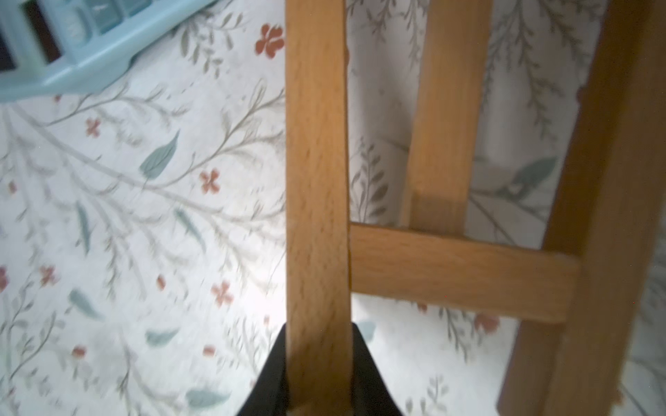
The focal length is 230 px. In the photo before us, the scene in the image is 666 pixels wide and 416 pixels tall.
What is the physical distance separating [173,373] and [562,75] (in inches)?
10.01

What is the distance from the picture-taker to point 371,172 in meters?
0.119

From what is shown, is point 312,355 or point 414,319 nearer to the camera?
point 312,355

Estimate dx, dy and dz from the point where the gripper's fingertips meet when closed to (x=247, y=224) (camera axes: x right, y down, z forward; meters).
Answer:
(-0.043, -0.040, 0.037)

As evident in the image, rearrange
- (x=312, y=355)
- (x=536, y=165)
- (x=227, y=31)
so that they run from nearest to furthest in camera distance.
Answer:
(x=312, y=355) < (x=536, y=165) < (x=227, y=31)

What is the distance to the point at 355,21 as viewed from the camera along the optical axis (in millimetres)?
116

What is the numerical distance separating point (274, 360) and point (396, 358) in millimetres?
86

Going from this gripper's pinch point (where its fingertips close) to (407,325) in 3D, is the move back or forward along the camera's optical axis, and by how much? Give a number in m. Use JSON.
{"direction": "forward", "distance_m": 0.025}

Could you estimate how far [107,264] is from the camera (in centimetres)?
15.1

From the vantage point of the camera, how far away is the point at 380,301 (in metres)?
0.122

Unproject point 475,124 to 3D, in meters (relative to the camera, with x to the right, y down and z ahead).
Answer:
(0.058, -0.028, 0.089)

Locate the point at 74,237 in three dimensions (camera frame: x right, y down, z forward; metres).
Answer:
(-0.165, 0.021, 0.155)

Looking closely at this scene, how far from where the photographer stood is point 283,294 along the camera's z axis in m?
0.131

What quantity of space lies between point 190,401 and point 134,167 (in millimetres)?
141

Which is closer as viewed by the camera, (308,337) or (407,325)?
(308,337)

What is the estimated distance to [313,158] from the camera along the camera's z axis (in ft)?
0.230

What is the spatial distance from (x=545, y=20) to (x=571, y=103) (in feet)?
0.116

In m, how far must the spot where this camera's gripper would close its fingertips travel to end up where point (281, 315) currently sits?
0.045

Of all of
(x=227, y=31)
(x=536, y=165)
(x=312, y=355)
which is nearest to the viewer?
(x=312, y=355)

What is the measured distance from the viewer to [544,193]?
0.106 metres

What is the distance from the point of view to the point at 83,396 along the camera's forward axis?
162 millimetres

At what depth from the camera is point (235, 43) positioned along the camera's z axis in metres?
0.127

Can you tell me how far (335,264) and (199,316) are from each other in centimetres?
11.9

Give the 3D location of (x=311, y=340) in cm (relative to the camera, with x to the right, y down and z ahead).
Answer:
(-0.3, 3.5, 6.4)

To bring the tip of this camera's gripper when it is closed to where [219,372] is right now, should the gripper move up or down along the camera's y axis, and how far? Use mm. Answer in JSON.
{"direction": "down", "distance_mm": 45}

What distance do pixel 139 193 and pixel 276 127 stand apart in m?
0.095

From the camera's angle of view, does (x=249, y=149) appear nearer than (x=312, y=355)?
No
